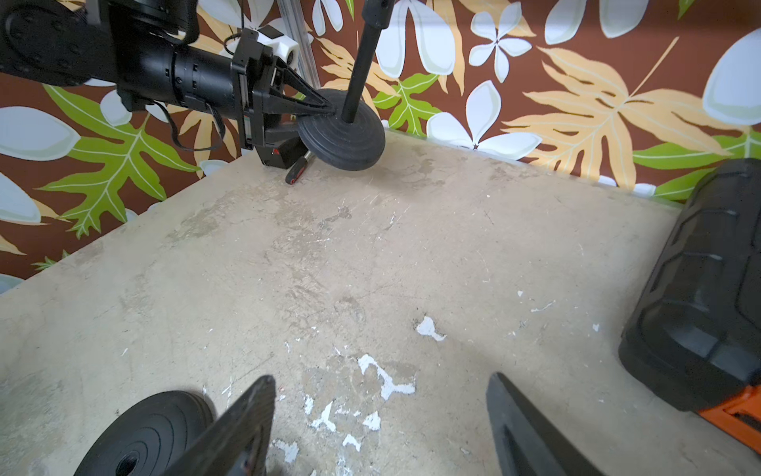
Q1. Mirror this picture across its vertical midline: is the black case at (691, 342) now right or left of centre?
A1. left

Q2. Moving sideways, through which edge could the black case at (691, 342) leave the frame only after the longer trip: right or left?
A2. left

